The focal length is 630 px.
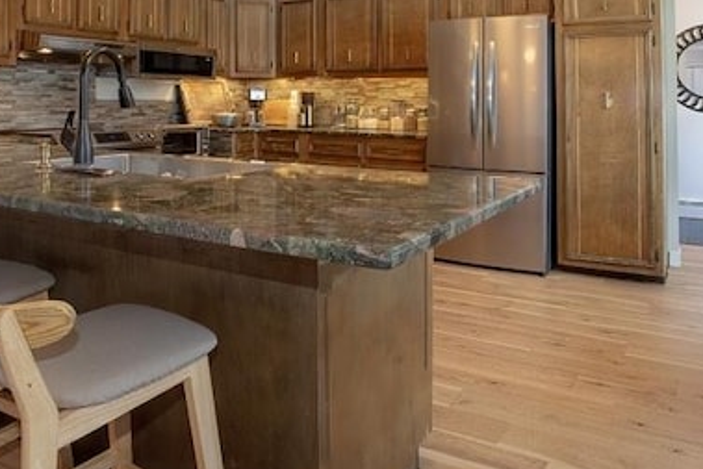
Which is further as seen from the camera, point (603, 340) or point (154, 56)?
point (154, 56)

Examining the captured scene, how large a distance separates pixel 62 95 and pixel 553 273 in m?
3.87

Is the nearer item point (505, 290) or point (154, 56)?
point (505, 290)

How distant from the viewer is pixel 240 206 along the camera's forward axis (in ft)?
4.64

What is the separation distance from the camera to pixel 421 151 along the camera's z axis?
4903 millimetres

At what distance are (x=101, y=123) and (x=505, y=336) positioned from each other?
3.52 m

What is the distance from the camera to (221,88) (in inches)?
235

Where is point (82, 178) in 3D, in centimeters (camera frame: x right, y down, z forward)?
(-81, -17, 191)

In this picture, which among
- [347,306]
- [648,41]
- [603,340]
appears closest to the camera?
[347,306]

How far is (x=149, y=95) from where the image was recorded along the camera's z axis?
5.38m

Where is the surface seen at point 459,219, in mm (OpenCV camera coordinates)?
(212, -32, 1252)

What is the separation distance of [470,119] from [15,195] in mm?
3477

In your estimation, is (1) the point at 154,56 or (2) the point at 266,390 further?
(1) the point at 154,56

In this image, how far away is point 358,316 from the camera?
5.33ft

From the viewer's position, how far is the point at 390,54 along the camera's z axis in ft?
17.2

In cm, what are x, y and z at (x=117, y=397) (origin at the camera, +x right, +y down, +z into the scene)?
(-43, 30, 122)

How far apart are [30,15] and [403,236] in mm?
3973

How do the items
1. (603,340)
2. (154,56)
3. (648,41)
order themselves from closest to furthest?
(603,340)
(648,41)
(154,56)

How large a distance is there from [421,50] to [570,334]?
9.03 feet

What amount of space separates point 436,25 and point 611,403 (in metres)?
3.03

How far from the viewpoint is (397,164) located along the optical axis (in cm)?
500

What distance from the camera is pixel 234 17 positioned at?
5633mm

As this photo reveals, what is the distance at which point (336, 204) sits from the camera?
1445 mm
